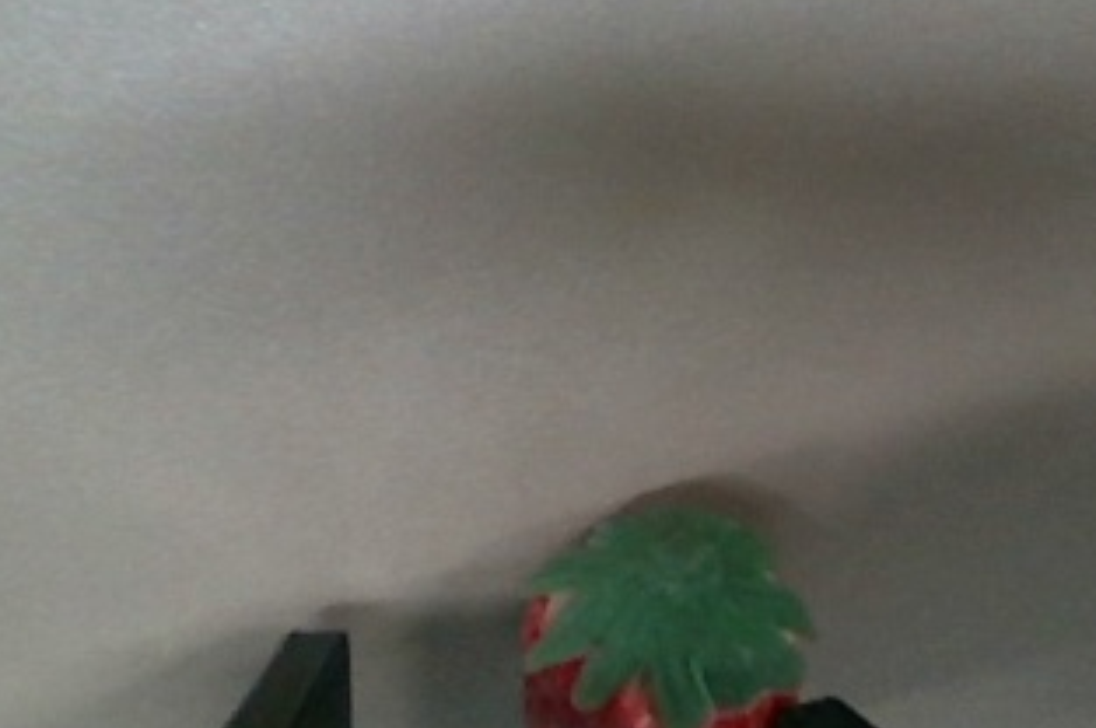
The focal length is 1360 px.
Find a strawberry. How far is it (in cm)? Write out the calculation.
Pixel: (663, 624)
Edge pixels: (523, 641), (797, 696)
Apparent span = sqrt((797 - 523)^2 + (696 - 641)^2) = 279 px
Physical span: about 2.9 cm
Distance from the camera = focal length * physical span / apparent span = 1360 * 2.9 / 279 = 14.1 cm
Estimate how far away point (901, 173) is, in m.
0.149
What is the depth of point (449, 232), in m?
0.149
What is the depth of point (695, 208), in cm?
14.9
